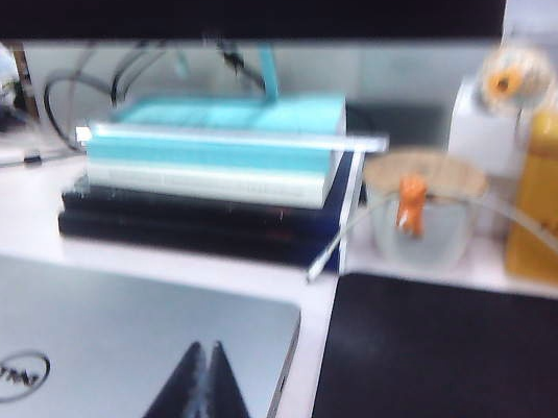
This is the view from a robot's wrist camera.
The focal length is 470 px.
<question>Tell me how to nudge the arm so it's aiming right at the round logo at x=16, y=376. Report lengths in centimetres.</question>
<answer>left by 14.7 centimetres / down by 19.2 centimetres</answer>
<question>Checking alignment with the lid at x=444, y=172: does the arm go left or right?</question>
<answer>right</answer>
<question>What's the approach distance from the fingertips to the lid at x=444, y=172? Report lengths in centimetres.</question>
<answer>29.6 centimetres</answer>
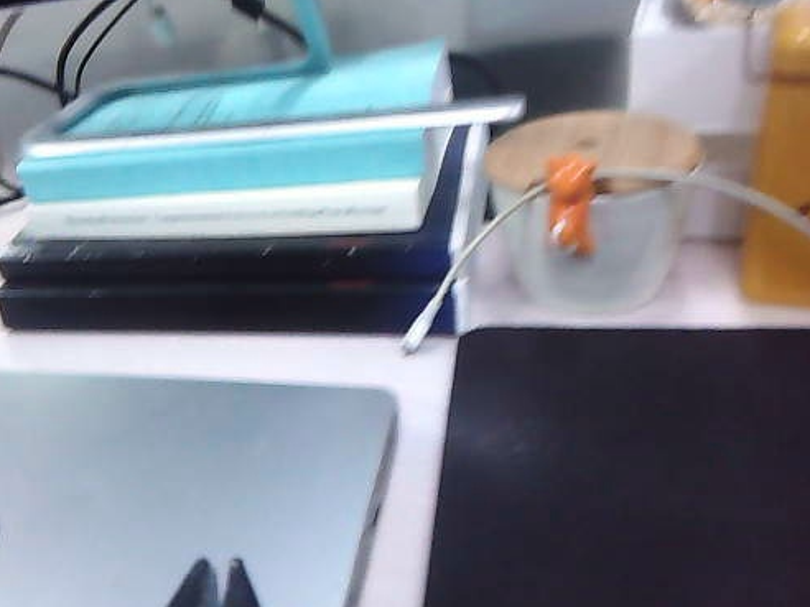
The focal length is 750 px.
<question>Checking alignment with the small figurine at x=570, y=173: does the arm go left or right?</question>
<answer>right</answer>
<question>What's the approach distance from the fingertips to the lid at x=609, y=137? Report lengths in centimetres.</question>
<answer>31.3 centimetres</answer>
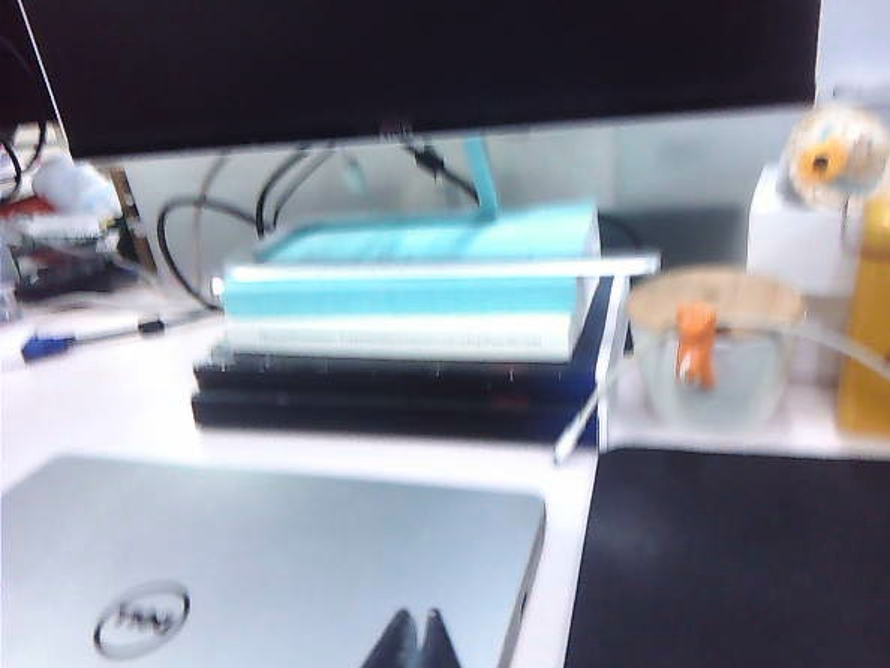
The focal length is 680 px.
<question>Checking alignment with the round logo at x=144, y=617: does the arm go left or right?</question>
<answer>left</answer>
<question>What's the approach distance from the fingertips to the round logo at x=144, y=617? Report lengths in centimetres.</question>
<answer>13.5 centimetres</answer>
